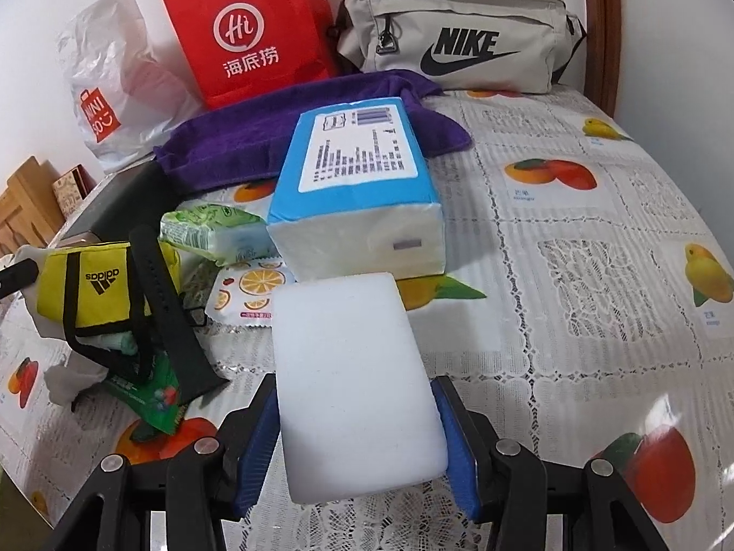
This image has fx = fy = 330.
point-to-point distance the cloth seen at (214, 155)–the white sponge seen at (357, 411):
0.291 metres
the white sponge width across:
0.050 metres
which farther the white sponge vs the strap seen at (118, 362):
the strap
